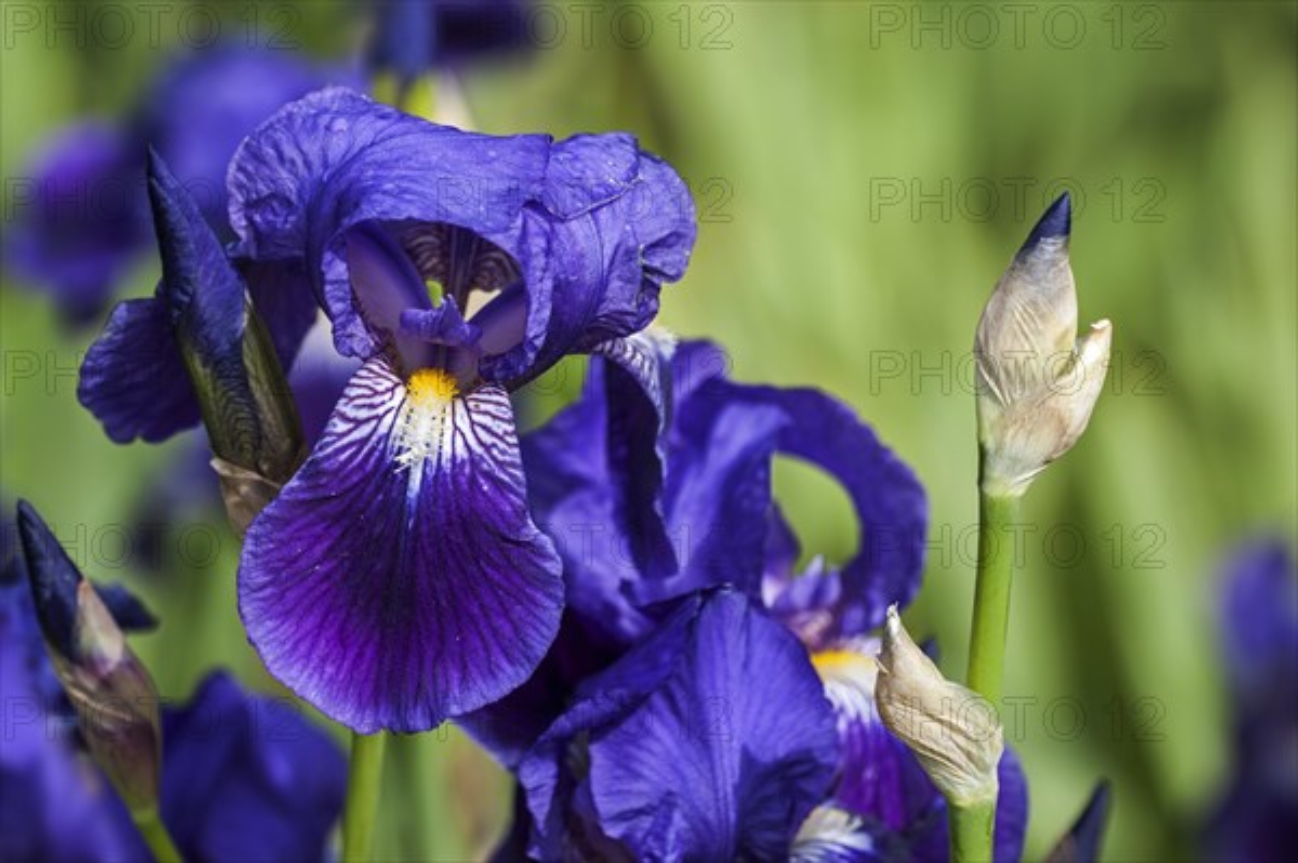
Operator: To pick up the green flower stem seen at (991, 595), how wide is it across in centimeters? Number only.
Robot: 0.7
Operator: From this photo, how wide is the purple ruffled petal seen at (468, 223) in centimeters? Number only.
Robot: 4.8
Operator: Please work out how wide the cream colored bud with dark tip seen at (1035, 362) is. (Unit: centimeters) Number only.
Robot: 2.7
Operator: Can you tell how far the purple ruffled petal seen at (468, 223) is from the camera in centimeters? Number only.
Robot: 60.7
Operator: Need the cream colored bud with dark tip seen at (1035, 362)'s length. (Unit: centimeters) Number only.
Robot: 6.3
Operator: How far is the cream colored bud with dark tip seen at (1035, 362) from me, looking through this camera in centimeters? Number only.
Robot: 63.2
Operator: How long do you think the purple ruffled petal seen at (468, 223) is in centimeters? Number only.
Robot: 9.3
